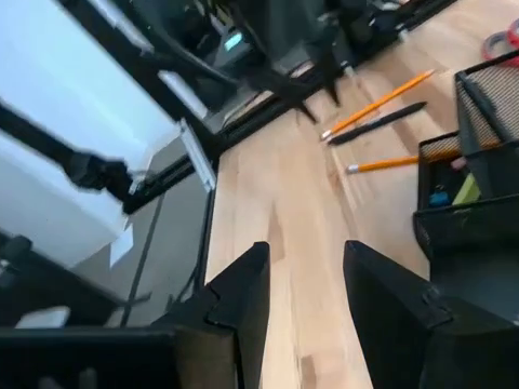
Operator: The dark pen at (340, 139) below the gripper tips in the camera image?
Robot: No.
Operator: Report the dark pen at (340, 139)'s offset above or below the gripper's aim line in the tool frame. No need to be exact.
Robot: Move the gripper 0.05 meters down.
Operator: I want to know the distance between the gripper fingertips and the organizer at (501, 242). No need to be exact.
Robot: That's about 0.24 meters.
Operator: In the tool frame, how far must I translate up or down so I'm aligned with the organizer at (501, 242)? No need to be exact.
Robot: It's 0.08 meters down in the gripper's frame.
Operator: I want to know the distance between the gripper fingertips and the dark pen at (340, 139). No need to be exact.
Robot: That's about 0.43 meters.
